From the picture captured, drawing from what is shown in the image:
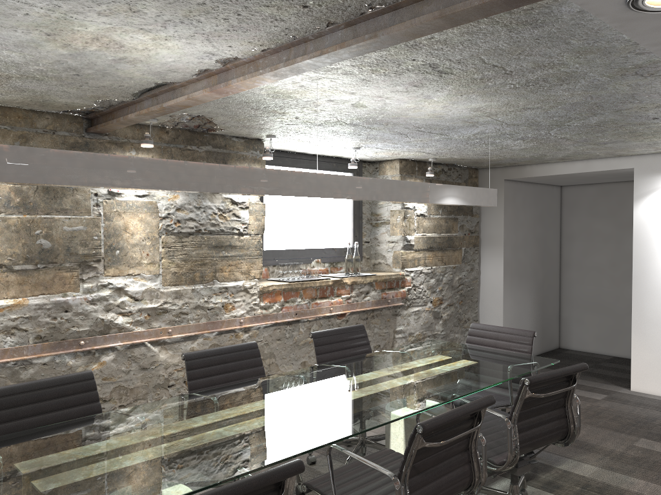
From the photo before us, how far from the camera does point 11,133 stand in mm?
3094

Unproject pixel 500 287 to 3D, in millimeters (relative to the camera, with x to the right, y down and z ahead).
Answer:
(1834, 428, 6172)

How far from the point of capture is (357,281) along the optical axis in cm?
495

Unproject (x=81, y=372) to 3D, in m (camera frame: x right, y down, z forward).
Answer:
(-1.13, 0.57, 2.60)

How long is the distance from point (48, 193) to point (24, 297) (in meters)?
0.59

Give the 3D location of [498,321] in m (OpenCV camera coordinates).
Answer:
(1.82, 0.81, 6.20)

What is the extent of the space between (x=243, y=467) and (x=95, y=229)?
208 cm

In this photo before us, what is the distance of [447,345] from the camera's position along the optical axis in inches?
150

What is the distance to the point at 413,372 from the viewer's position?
3086 mm

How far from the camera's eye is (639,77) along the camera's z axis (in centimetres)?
251

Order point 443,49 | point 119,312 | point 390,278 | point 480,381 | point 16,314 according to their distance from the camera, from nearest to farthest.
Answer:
point 443,49 < point 480,381 < point 16,314 < point 119,312 < point 390,278

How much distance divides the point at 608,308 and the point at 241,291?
4.66 meters

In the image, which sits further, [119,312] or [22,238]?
[119,312]

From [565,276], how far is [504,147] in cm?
301

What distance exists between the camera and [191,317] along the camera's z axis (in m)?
3.86

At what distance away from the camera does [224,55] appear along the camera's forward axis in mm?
2179

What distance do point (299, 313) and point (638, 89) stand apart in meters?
2.77

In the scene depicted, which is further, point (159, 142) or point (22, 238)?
point (159, 142)

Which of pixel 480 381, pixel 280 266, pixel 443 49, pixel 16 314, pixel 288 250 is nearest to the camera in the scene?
pixel 443 49

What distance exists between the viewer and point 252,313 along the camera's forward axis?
421cm

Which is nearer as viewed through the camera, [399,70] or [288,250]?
[399,70]

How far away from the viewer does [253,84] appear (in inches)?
89.2

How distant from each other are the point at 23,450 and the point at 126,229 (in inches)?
69.0
